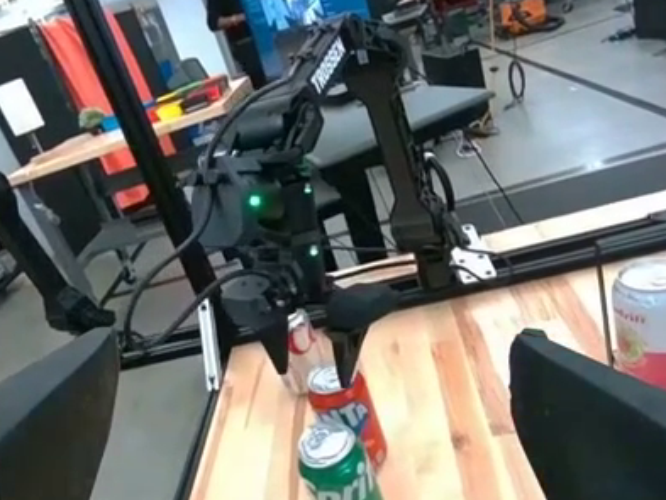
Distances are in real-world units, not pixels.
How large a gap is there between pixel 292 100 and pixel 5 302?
14.237ft

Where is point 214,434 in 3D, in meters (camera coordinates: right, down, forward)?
(-0.165, 0.256, 0.742)

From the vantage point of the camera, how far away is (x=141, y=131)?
758 mm

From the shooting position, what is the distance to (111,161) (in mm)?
3306

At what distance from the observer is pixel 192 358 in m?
0.94

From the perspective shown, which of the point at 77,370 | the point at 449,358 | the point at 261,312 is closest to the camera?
the point at 77,370

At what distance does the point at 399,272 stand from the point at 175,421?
1.458ft

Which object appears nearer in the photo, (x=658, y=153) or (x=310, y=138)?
(x=310, y=138)

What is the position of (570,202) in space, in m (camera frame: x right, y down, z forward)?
(1.135, -0.228, 2.822)

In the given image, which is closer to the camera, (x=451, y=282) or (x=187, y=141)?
(x=451, y=282)

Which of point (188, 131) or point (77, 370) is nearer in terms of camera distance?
point (77, 370)

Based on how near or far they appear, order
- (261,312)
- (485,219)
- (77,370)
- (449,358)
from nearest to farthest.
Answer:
(77,370)
(261,312)
(449,358)
(485,219)

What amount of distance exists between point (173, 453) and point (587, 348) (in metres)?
0.56

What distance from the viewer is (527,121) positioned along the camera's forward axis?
4043mm

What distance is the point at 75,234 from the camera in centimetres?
334.4

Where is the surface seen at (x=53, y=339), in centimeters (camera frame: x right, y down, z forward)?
(-171.7, 55.1, 318.4)

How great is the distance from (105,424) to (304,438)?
1.465ft

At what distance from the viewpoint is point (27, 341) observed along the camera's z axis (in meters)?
3.26

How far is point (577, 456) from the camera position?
0.09m

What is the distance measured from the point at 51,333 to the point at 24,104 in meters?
1.39

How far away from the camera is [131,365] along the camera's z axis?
962 mm

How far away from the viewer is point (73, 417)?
7.9cm

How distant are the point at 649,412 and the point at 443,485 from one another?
0.56m
